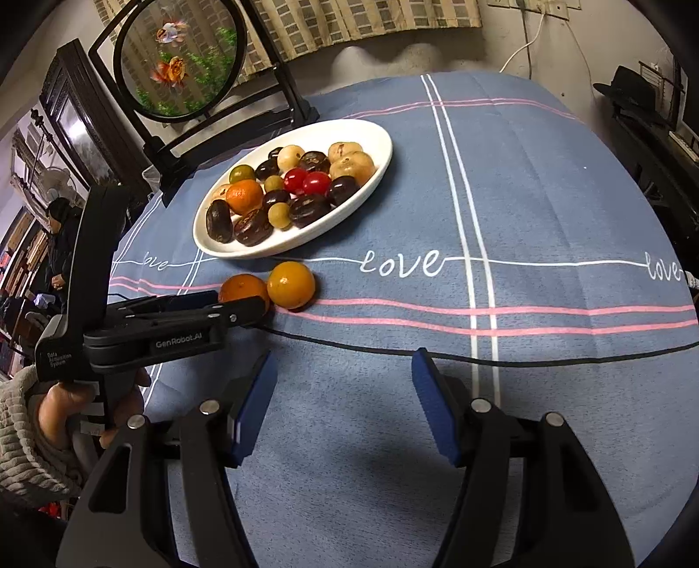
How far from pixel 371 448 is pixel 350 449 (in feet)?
0.043

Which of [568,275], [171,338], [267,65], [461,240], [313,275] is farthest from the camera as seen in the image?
[267,65]

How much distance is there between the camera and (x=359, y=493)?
122mm

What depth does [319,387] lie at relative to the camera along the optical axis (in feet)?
0.560

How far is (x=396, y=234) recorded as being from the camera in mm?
217

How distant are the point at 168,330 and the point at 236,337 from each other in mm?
106

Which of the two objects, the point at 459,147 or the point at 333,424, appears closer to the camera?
the point at 333,424

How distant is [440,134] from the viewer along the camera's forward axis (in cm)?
26.8

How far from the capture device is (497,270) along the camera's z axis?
6.49 inches

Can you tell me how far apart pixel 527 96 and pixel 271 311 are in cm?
47.4

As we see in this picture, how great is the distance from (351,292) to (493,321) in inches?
4.12

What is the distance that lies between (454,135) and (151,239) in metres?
0.518

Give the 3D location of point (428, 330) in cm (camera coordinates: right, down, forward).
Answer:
(5.3, 2.9, 16.5)

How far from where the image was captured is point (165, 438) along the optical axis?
0.061 meters

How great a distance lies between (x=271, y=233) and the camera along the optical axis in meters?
0.267

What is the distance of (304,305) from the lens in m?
0.212

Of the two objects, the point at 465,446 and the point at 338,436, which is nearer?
the point at 465,446

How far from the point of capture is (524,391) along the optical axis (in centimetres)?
12.0

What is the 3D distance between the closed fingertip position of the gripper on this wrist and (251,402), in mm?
58

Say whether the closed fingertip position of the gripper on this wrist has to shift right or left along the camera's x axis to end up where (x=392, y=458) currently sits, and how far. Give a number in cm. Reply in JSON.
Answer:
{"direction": "right", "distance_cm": 2.6}

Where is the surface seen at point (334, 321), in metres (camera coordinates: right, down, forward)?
(-0.009, 0.027, 0.195)

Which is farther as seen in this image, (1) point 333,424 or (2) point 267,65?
(2) point 267,65

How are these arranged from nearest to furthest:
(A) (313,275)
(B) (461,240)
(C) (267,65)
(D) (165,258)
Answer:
(B) (461,240), (A) (313,275), (D) (165,258), (C) (267,65)

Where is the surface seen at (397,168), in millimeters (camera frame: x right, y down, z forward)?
(54, -123, 261)

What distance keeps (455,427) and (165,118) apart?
62.2cm

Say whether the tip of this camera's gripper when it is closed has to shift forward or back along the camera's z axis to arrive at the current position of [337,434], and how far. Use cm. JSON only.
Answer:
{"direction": "forward", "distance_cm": 1.9}

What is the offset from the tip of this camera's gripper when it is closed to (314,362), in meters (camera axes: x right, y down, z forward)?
(-0.023, 0.018, 0.053)
